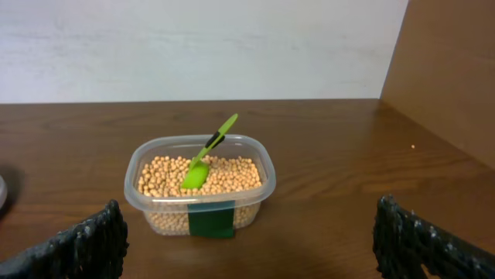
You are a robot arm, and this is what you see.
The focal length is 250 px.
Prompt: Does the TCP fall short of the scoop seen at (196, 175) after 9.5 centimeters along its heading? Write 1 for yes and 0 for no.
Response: 1

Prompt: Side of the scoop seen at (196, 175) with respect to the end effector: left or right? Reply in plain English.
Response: Left for the scoop seen at (196, 175).

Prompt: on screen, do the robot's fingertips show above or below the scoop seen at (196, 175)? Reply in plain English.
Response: The robot's fingertips appear below the scoop seen at (196, 175) in the photo.

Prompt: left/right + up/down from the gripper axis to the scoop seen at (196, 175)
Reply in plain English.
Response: Move 5.9 centimeters to the left and 9.6 centimeters down.

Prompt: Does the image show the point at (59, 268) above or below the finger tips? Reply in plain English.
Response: In the image, the point at (59, 268) is below the finger tips.

